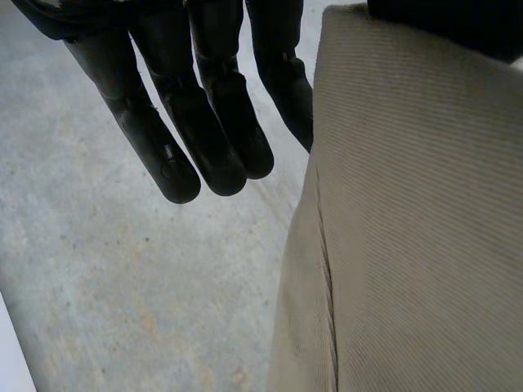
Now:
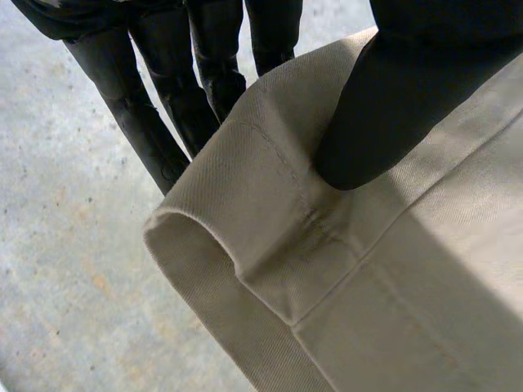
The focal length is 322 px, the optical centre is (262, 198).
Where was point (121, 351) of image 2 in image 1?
out of view
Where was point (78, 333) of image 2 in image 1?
[121, 374]
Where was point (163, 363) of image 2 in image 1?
out of view
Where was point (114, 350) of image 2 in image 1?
out of view
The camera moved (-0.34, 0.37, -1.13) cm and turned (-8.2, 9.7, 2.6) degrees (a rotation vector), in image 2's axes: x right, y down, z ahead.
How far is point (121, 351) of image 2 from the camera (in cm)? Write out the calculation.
Same point in image 1: out of view, so can't triangulate
Depth ≈ 52.8 cm
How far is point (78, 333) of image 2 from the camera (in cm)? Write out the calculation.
Same point in image 1: (121, 374)
Lens distortion: small
With the camera's turn undone = (121, 374) rotated by (8.2, -9.7, -2.6) degrees = (71, 338)
Parallax in x = 71 − 78 = -7 px, too small to triangulate
Depth ≈ 52.4 cm
